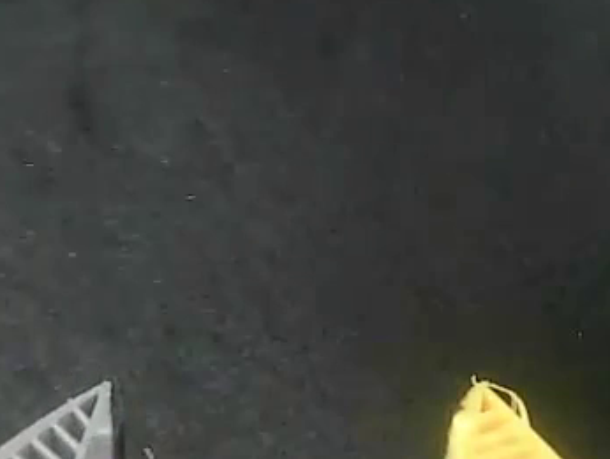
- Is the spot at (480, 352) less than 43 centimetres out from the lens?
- Yes
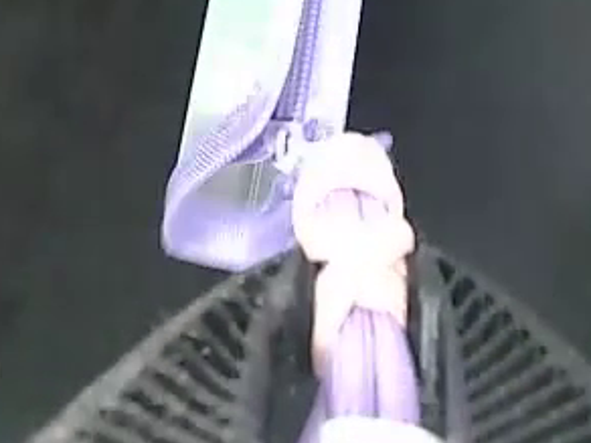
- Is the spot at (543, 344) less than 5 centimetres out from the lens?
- No
